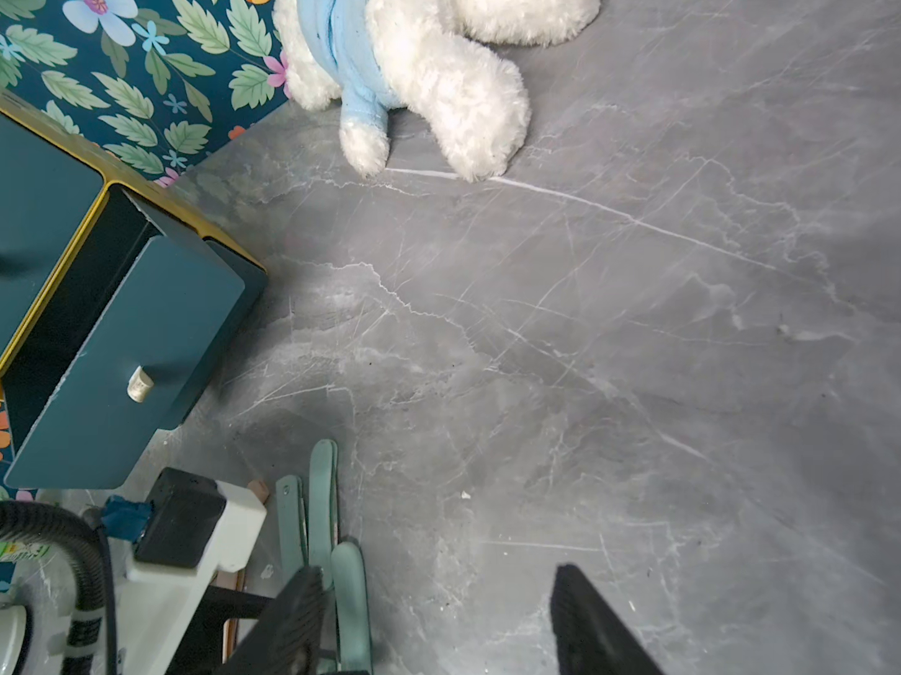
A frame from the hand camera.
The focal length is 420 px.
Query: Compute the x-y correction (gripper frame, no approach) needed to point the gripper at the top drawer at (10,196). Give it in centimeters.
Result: Move 27.8 centimeters left and 5.0 centimeters up.
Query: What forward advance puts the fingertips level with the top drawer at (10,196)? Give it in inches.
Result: Approximately 8.9 inches.
